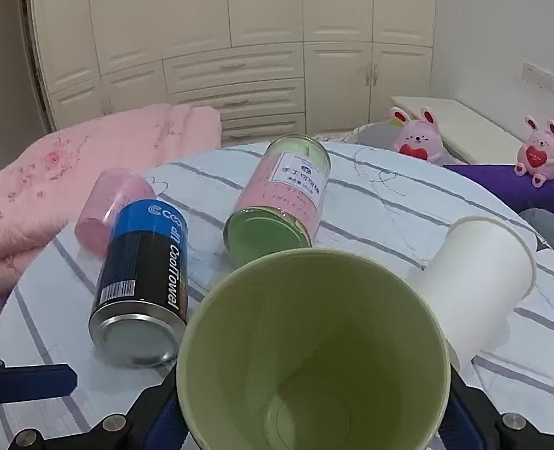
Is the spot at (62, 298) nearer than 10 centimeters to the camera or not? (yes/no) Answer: no
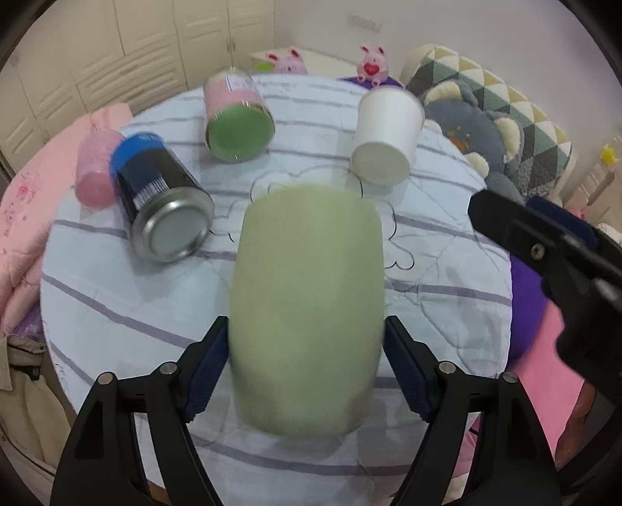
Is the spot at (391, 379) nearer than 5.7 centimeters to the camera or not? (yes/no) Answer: no
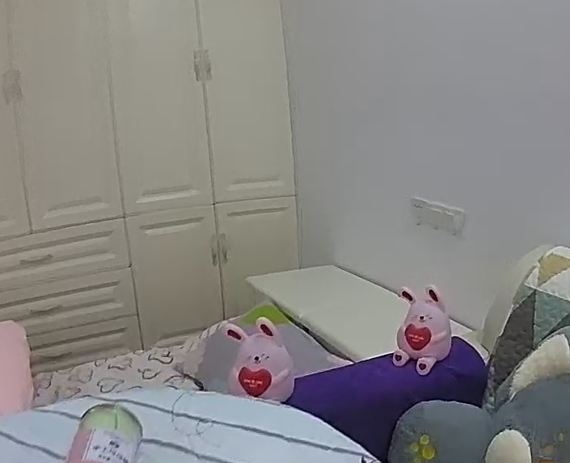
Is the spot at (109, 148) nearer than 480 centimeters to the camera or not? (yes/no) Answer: yes
